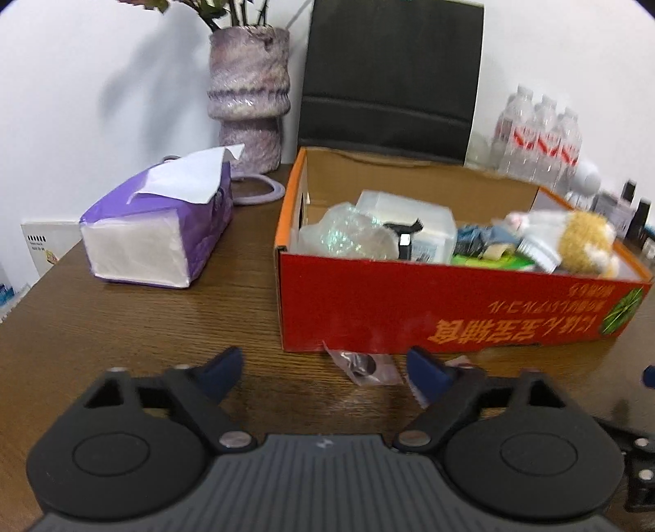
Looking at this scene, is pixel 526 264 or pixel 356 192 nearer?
pixel 526 264

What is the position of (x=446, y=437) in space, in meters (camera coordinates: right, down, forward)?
(0.028, 0.038, 0.061)

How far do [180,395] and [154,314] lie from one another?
0.15 meters

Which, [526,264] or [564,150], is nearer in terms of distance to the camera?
[526,264]

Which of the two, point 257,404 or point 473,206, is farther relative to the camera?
point 473,206

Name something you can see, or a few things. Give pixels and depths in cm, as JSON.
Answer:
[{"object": "wooden table", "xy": [122, 319], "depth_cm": 18.9}]

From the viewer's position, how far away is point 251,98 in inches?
14.94

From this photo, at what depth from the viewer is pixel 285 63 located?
386 mm

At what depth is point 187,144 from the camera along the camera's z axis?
1.758ft

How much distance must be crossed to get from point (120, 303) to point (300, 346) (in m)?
0.15

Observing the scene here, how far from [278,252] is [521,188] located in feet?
1.20

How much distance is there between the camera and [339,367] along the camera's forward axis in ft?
0.57

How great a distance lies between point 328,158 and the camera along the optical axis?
1.078 feet

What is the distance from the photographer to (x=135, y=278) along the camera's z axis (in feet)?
0.70

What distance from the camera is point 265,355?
17.9 cm

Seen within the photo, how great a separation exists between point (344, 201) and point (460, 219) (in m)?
0.16

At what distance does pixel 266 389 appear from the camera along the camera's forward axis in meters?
0.16

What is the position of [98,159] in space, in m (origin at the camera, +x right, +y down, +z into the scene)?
(-0.549, -0.280, 0.547)
